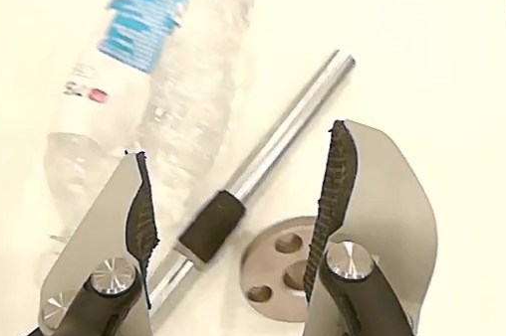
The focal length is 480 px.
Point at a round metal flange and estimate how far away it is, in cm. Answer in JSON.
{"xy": [270, 274], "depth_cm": 22.8}
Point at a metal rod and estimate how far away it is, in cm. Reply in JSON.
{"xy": [248, 176], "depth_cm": 24.3}
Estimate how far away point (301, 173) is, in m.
0.255
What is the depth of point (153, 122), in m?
0.222
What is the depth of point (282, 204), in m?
0.250
